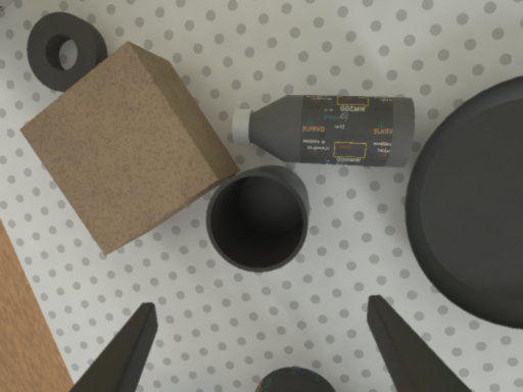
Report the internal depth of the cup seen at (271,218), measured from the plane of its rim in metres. 0.087 m
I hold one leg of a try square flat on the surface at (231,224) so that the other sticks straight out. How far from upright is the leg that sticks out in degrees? 88 degrees
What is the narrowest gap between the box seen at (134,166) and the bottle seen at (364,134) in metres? 0.015 m
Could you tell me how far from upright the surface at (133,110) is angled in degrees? 90 degrees
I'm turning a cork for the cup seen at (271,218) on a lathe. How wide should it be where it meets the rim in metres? 0.066 m
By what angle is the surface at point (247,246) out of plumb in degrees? 1 degree
